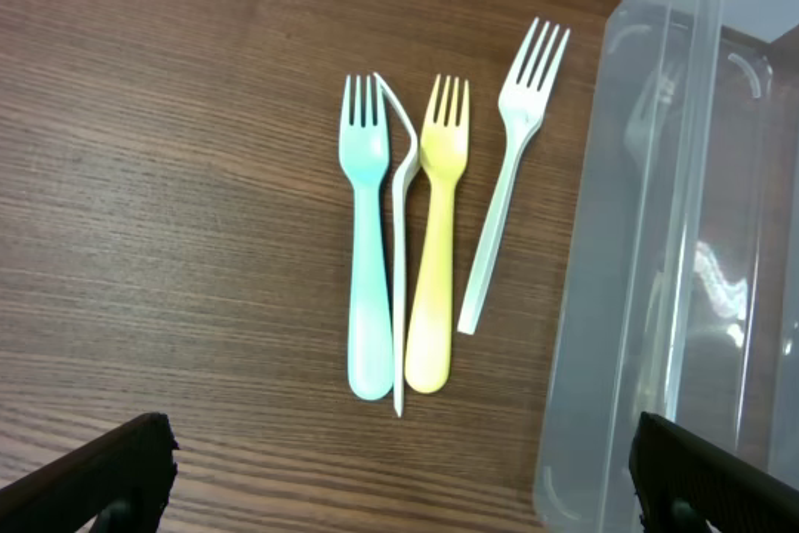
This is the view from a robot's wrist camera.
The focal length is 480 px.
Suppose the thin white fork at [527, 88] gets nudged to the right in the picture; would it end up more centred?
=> No
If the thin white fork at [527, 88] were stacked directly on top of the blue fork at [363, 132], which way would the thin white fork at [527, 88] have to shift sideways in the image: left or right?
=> Left
